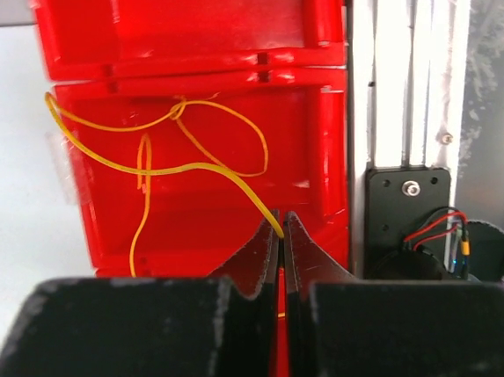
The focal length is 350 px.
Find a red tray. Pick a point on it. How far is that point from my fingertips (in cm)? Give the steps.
Where the fingertips would meet: pixel (282, 219), depth: about 14.9 cm
Red tray: pixel (112, 22), depth: about 24.9 cm
Forward = object depth - fingertip depth = 24.9 - 14.9 = 10.0 cm
Right of the fingertips: about -12.6 cm
Down from the fingertips: about -13.3 cm
Total distance = sqrt(forward^2 + right^2 + down^2) = sqrt(10.0^2 + (-12.6)^2 + (-13.3)^2) = 20.9 cm
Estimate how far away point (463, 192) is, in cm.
29.7
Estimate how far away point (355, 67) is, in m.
0.271
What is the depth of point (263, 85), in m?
0.198
